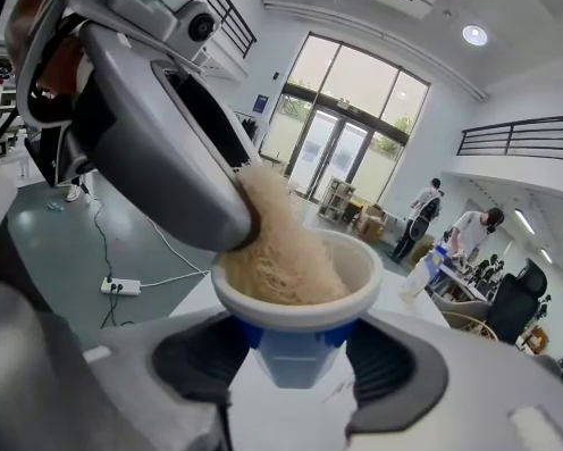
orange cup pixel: Not in frame
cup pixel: (294, 316)
